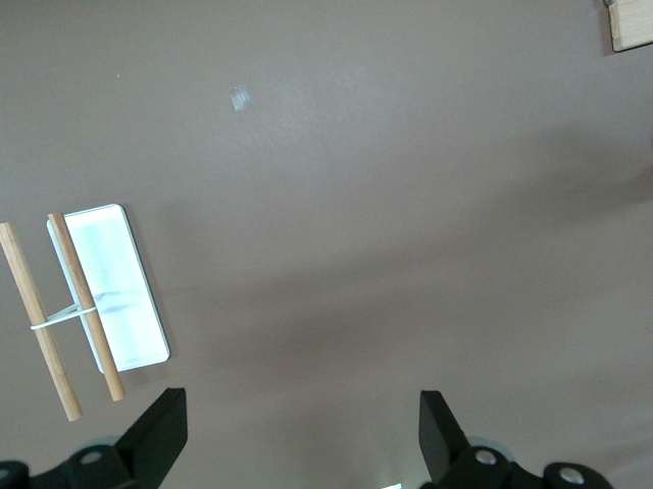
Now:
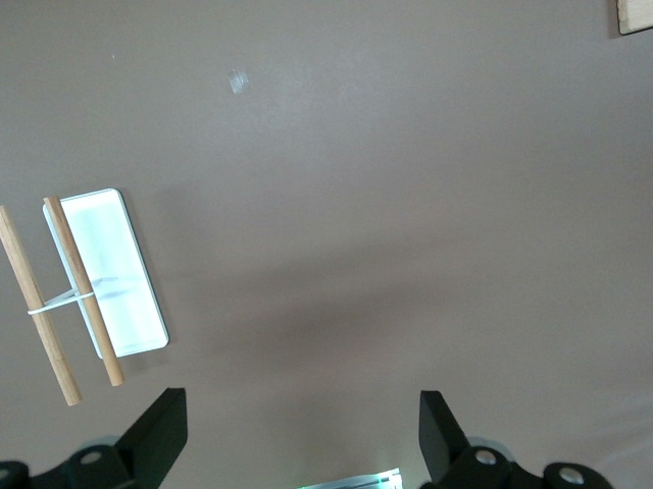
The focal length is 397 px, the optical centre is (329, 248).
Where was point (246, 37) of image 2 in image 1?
[247, 56]
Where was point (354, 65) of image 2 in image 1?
[353, 83]
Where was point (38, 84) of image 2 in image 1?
[44, 102]
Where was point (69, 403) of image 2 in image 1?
[70, 419]
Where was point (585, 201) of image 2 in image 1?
[583, 214]
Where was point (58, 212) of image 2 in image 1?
[62, 228]
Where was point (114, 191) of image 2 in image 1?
[117, 206]
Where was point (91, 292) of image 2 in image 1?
[93, 307]
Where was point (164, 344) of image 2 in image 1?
[166, 358]
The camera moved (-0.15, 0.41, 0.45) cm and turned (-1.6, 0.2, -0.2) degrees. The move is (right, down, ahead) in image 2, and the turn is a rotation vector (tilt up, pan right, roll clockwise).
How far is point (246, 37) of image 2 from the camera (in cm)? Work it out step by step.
In image 1: (247, 56)
Lens distortion: small
With the camera's turn undone = (247, 56) rotated by (1.6, -0.2, 0.2) degrees = (245, 42)
Parallax in y = 42 - 37 = 5 px, too small to triangulate
Depth ≈ 51.3 cm
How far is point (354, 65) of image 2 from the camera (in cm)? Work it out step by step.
In image 1: (353, 83)
Lens distortion: small
With the camera's turn undone = (353, 83) rotated by (1.6, -0.2, 0.2) degrees = (352, 70)
Parallax in y = 70 - 65 = 5 px, too small to triangulate
Depth ≈ 52.5 cm
